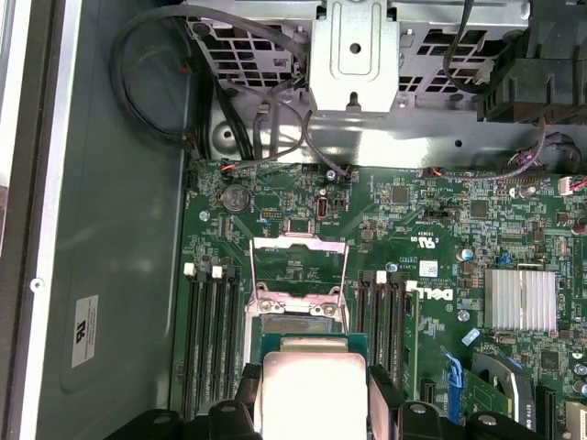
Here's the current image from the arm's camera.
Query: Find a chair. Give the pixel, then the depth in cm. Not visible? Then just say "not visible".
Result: not visible
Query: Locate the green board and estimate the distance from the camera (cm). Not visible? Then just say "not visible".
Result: [439, 230], 26.8 cm
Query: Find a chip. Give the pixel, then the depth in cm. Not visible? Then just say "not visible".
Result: [312, 389], 14.3 cm
